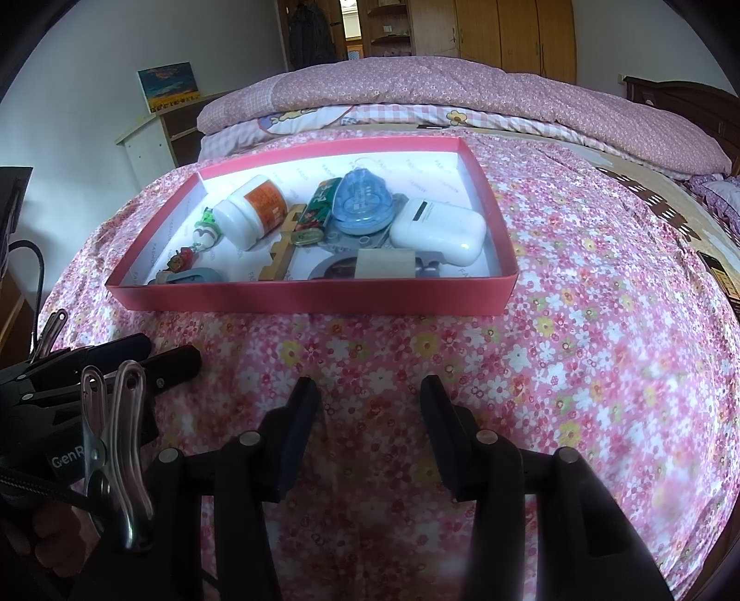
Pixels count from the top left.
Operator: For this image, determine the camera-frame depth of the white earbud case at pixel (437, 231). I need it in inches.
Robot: 5.9 in
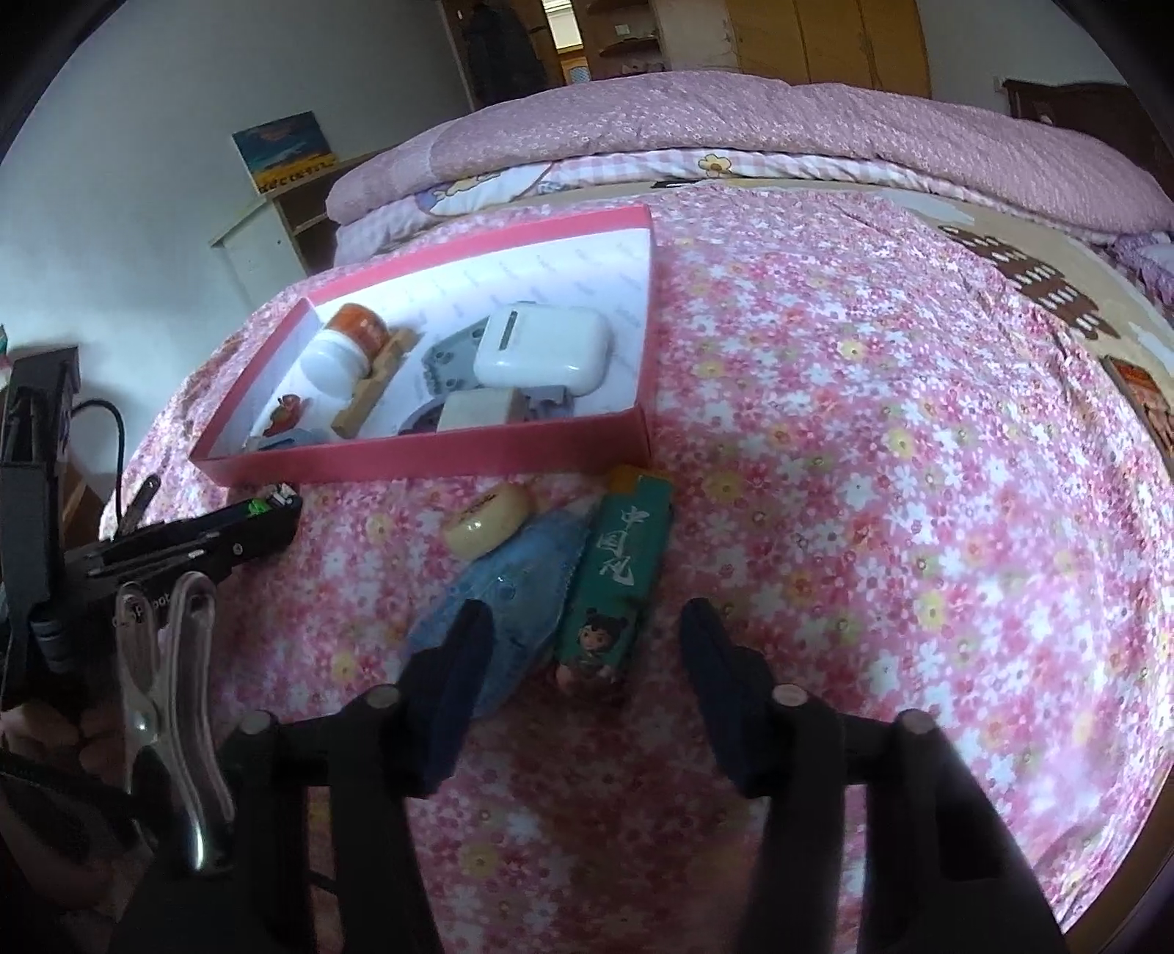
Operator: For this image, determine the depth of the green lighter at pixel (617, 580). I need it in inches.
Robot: 5.1 in
